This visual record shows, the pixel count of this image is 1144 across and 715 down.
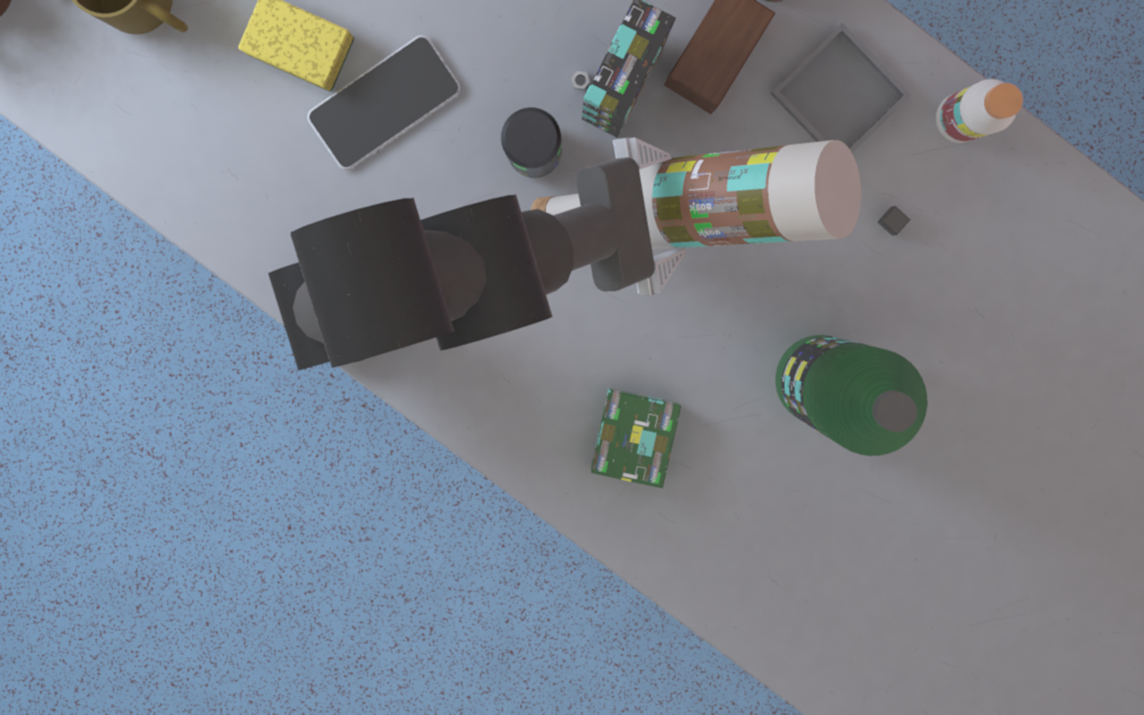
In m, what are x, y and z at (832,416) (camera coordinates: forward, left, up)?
(1.087, -0.209, -0.048)

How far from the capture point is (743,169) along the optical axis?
106.5cm

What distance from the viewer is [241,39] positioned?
127.4cm

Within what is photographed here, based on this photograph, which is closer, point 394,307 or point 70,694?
point 394,307

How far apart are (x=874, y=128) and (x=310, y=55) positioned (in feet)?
1.772

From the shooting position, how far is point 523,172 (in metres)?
1.268

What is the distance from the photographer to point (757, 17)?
4.088ft

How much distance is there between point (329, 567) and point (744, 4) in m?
1.122

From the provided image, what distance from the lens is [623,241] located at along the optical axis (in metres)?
1.060

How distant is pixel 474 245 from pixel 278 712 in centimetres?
132.0

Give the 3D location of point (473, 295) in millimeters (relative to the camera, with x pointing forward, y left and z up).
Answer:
(907, 66, 42)

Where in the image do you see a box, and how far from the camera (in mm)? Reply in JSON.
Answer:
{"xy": [635, 438], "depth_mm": 1305}

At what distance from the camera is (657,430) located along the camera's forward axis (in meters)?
1.305

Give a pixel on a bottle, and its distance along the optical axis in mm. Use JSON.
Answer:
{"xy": [853, 393], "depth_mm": 1065}

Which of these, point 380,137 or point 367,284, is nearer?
point 367,284

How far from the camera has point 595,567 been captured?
6.601 ft

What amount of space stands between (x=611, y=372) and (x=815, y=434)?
0.210 m

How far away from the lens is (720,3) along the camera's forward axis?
1245mm

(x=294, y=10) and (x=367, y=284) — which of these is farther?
(x=294, y=10)
